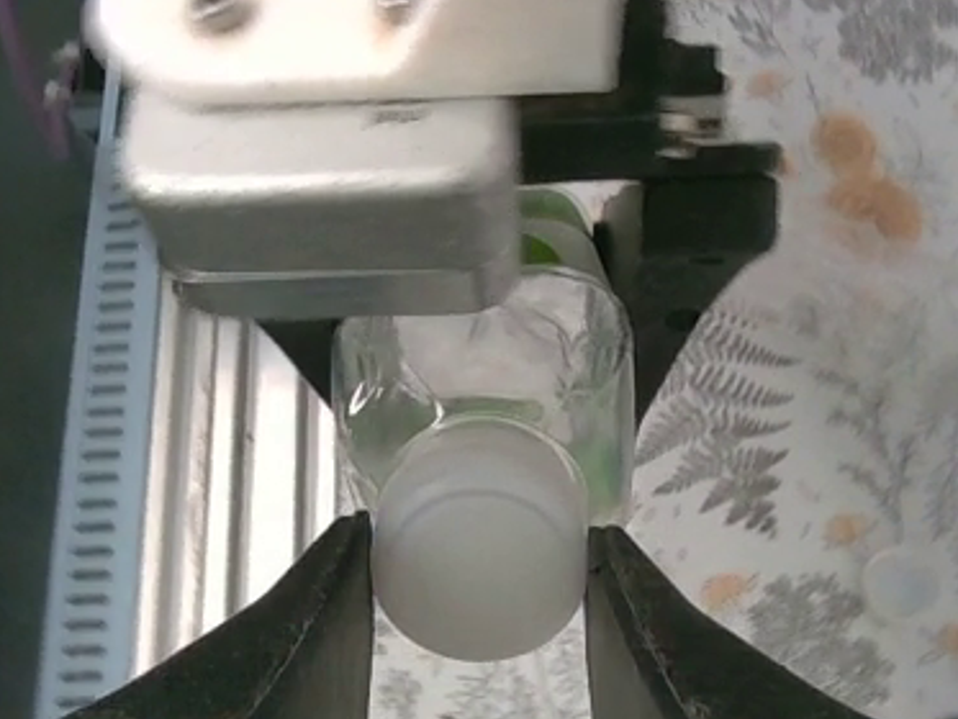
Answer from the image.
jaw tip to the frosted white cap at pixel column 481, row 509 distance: 0.01 m
